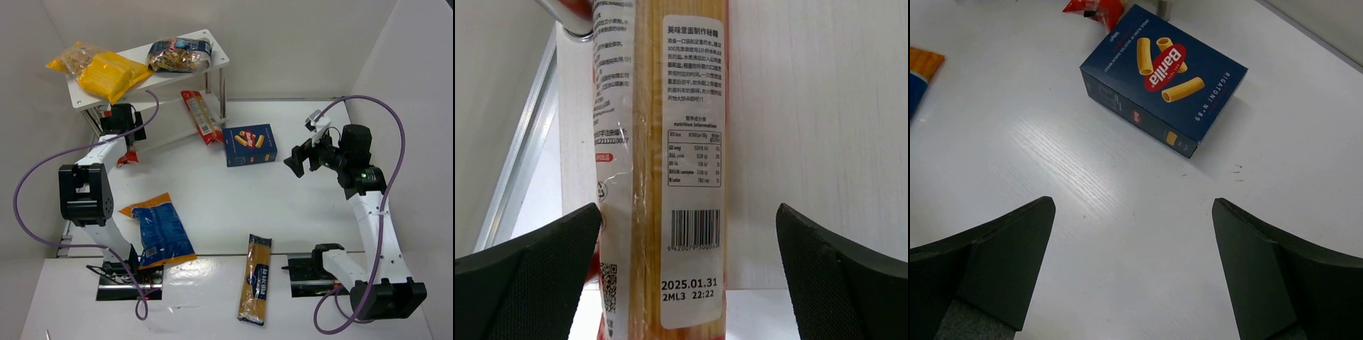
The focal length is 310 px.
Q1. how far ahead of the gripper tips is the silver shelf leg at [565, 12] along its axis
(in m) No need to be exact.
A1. 0.10 metres.

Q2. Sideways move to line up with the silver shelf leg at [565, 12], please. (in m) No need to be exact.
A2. Left by 0.07 metres.

